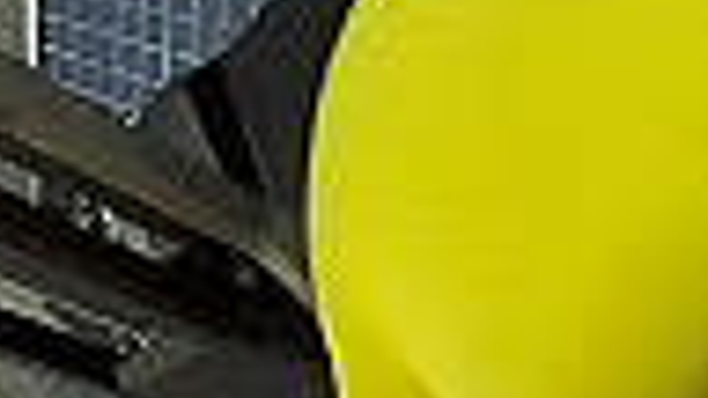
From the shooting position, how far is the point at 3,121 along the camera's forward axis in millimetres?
259

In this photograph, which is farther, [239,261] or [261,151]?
[261,151]

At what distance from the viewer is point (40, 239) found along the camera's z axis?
26.1 centimetres

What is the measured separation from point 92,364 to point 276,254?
10.8 centimetres

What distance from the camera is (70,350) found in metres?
0.33

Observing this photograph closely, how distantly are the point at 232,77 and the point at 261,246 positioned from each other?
0.31 meters

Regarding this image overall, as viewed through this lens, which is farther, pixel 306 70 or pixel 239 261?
pixel 306 70

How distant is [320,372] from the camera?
0.31 meters

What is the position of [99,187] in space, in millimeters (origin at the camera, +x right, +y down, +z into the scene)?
(-106, -5, 284)

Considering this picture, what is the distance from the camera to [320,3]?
507mm

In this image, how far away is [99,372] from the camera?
331 millimetres

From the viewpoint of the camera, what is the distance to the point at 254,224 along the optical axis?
313 mm

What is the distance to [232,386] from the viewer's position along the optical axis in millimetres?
328

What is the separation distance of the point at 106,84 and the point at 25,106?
83.8 cm

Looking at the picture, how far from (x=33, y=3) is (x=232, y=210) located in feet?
3.27

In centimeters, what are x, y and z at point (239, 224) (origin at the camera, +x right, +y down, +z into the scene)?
(-5.2, 1.2, 30.8)

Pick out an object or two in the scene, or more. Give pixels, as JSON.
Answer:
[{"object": "sponge", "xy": [645, 165]}]

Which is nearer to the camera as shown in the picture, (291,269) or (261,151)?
(291,269)
